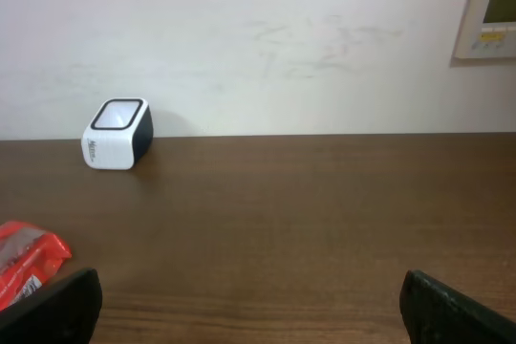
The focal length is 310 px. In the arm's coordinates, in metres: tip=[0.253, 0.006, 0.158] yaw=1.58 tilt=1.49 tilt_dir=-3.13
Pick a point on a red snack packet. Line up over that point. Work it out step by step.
Red snack packet: at (2, 266)
Where the gripper would land: below the picture
Offset right in the picture ~ -0.238 m
Offset up in the picture ~ 0.140 m
Picture right, in the arm's axes = (cos(yaw), sin(yaw)) = (cos(1.58), sin(1.58)) = (-0.009, 1.000)
Picture up, in the arm's axes = (-sin(yaw), cos(yaw)) = (-1.000, -0.009)
Move = offset right * picture right + offset up * picture up = -0.238 * (-0.009, 1.000) + 0.140 * (-1.000, -0.009) = (-0.138, -0.239) m
New position = tip + move = (0.253, 0.006) + (-0.138, -0.239) = (0.115, -0.233) m
Distance to move = sqrt((-0.138)**2 + (-0.239)**2) = 0.276 m
Lined up to begin with (within 0.02 m)? 0.276 >= 0.02, so no
